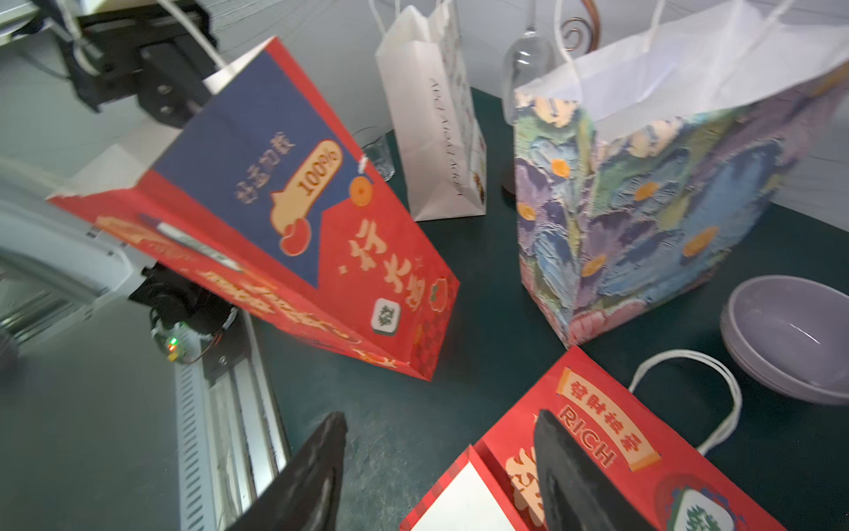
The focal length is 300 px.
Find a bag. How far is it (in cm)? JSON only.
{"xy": [661, 142], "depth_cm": 18.2}
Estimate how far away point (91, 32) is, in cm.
19.3
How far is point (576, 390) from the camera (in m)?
0.339
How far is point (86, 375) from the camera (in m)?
0.517
